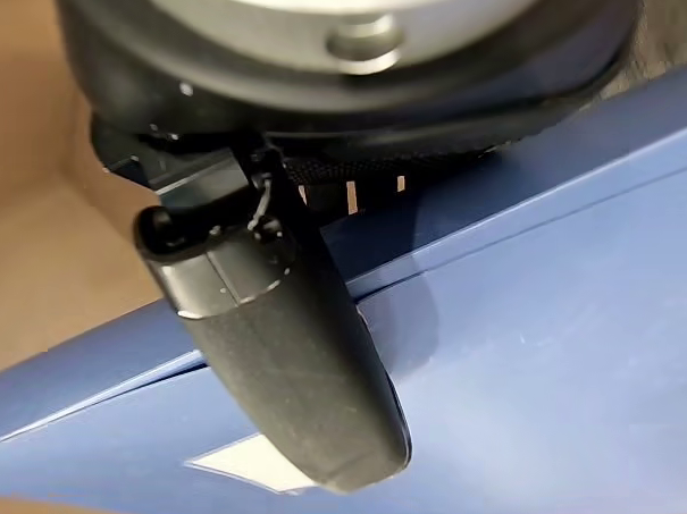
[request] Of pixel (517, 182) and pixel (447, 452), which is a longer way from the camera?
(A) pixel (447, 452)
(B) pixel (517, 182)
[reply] (A) pixel (447, 452)
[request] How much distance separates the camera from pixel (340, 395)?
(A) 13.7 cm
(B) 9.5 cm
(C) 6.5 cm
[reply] (C) 6.5 cm
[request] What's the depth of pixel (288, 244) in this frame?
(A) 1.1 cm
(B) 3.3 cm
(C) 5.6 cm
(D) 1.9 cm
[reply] (C) 5.6 cm
